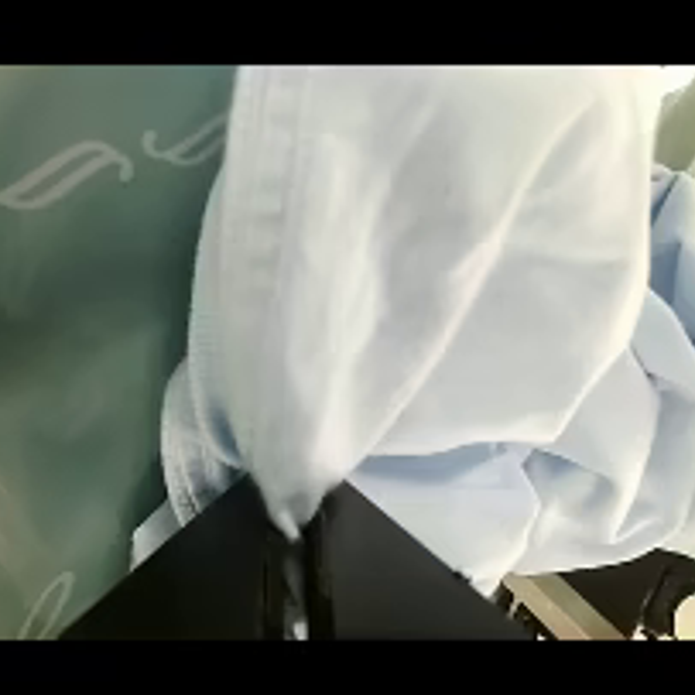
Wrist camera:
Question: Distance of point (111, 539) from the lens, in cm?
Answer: approx. 19.3 centimeters

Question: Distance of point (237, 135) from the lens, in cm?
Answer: approx. 16.3 centimeters

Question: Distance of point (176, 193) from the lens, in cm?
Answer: approx. 16.4 centimeters

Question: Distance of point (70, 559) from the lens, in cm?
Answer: approx. 18.4 centimeters

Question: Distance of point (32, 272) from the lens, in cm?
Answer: approx. 14.3 centimeters

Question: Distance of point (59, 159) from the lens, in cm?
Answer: approx. 13.8 centimeters

